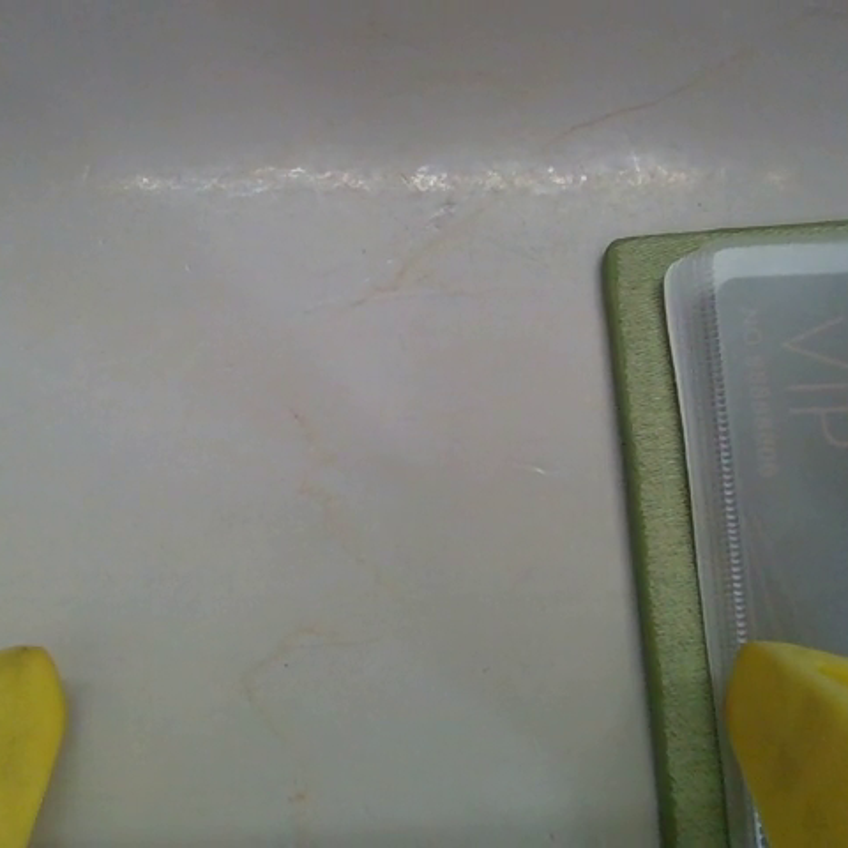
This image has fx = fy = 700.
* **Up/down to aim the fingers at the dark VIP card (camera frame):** up
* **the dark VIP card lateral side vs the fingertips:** right
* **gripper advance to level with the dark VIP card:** 2.6 centimetres
